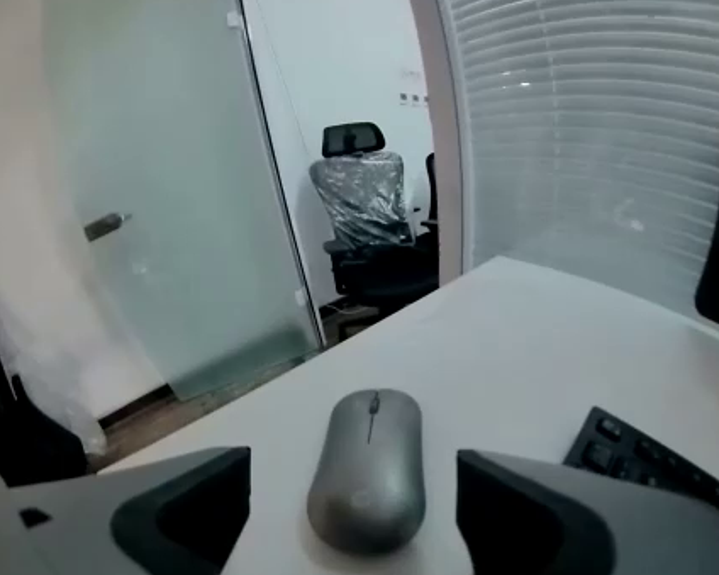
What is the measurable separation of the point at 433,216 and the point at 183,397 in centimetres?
199.8

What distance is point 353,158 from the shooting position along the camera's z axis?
134.2 cm

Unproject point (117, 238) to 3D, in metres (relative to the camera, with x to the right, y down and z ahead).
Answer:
(-1.099, -0.273, 0.903)

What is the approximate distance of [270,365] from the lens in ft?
4.551

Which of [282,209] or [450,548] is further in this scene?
[282,209]

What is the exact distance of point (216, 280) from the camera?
3.771 ft

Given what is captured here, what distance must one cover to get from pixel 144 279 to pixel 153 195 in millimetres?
394

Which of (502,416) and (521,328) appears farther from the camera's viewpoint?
(521,328)

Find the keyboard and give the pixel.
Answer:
[641,465]

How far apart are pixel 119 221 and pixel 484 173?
1368 mm

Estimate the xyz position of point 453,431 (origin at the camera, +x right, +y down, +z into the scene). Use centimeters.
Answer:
(6.4, 9.3, 14.8)

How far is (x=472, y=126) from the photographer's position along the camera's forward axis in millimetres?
403

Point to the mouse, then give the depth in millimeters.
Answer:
(367, 468), 111 millimeters

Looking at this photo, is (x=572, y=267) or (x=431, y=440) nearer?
(x=431, y=440)

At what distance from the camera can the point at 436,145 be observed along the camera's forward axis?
0.447 m

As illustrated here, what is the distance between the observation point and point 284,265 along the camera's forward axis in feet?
4.169

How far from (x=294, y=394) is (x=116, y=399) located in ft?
5.482

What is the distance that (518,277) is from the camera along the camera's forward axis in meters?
0.343

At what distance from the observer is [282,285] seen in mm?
1294
